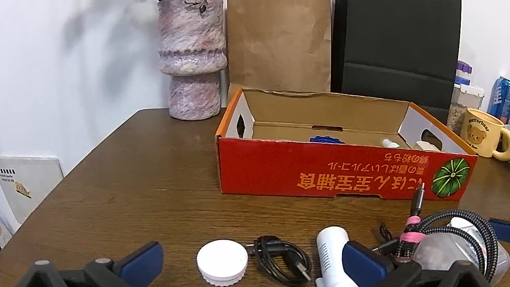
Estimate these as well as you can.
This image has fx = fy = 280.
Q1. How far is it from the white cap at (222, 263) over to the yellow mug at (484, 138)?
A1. About 558 millimeters

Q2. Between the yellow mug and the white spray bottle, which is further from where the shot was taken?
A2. The yellow mug

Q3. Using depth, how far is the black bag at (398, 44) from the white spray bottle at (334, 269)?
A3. About 451 millimeters

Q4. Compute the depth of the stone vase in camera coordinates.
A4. About 468 millimeters

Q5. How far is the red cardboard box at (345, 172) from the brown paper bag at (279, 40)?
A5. About 329 millimeters

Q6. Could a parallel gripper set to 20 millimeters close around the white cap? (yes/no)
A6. No

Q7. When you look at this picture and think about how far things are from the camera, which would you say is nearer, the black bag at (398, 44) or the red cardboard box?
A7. The red cardboard box

